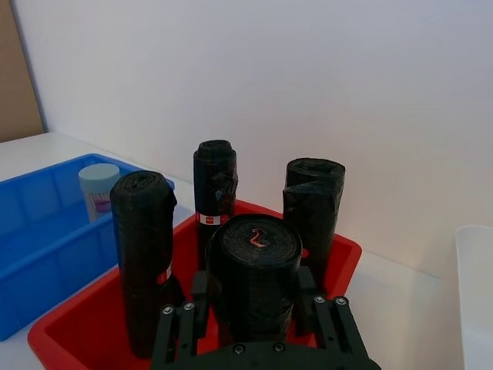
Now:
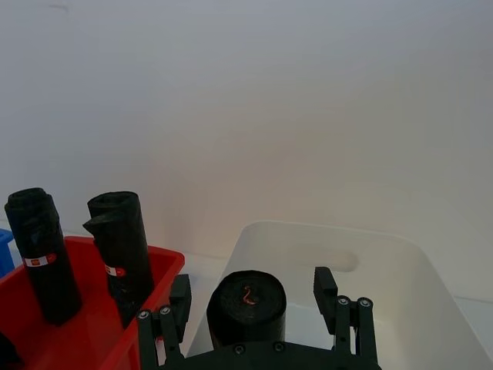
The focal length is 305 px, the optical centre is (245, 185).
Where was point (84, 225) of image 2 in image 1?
[284, 192]
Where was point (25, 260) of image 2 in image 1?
[199, 215]
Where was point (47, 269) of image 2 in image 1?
[214, 229]
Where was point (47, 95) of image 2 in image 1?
[223, 46]
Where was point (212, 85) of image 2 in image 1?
[438, 41]
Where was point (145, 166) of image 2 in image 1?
[314, 135]
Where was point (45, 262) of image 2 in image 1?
[218, 222]
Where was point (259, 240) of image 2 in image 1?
[471, 252]
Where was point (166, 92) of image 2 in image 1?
[367, 49]
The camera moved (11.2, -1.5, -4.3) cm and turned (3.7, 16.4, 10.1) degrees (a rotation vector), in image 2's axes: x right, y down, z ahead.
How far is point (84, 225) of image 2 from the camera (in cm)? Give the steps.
In image 1: (284, 192)
Lens distortion: small
Corrected for the turn = (284, 192) rotated by (-3.7, -16.4, -10.1) degrees = (199, 213)
Disparity in x = 199 - 84 = 115 px
Pixels from centre = 199 - 245 = -46 px
Depth = (focal length · move right - pixels from centre · move ahead) / disparity = (305 · 11.2 - (-46) · (-4.3)) / 115 = (3416 - 197.8) / 115 = 3218.2 / 115 = 28.0 cm
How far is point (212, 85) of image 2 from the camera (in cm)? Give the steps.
In image 1: (438, 41)
Lens distortion: small
Corrected for the turn = (438, 41) rotated by (-3.7, -16.4, -10.1) degrees = (307, 59)
Disparity in x = 307 - 212 = 95 px
Pixels from centre = 307 - 245 = 62 px
Depth = (focal length · move right - pixels from centre · move ahead) / disparity = (305 · 11.2 - 62 · (-4.3)) / 95 = (3416 - (-266.6)) / 95 = 3682.6 / 95 = 38.8 cm
